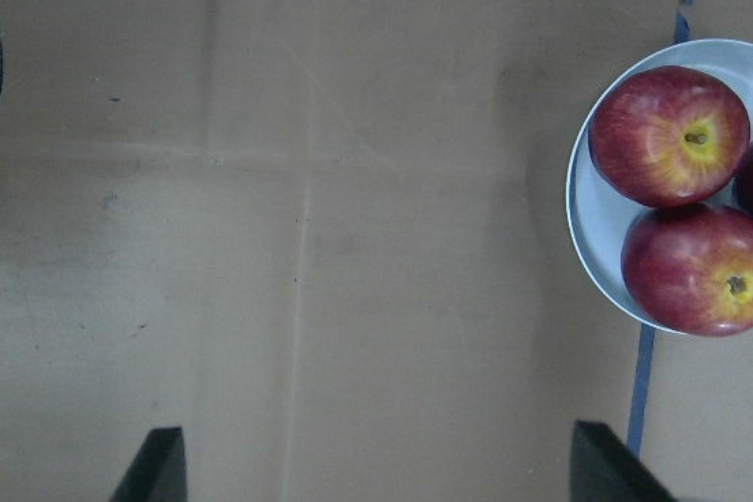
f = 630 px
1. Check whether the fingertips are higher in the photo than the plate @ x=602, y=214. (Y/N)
N
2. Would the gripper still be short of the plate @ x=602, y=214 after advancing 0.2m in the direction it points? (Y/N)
Y
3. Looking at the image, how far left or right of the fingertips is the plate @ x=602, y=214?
0.160m to the right
